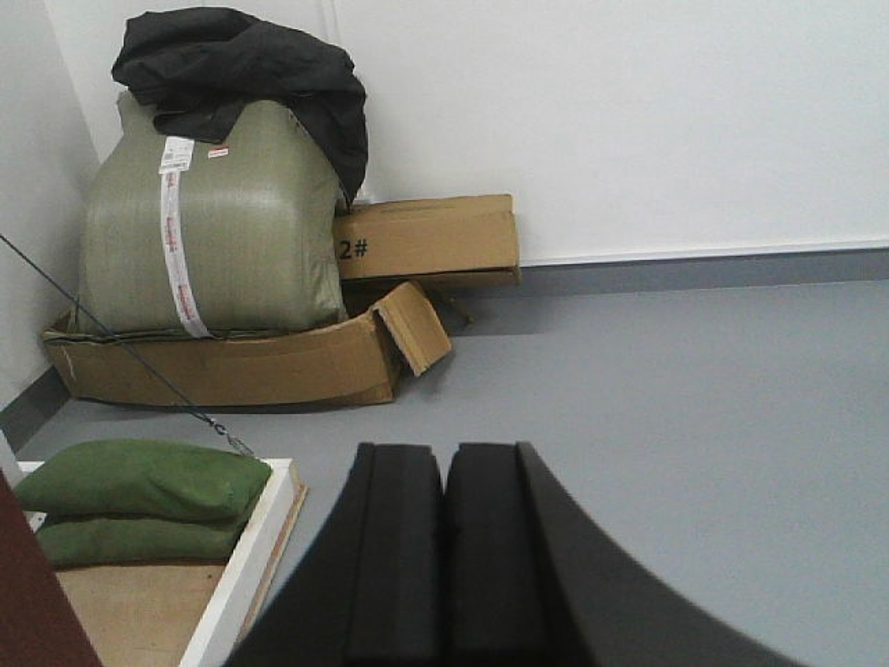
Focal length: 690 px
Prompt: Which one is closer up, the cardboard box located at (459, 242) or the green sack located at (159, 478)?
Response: It's the green sack.

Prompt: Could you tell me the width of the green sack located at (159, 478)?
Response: Close to 0.14 meters.

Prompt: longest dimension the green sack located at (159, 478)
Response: Around 0.44 meters long.

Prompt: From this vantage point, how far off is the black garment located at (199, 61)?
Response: It's roughly 1.63 meters from the lens.

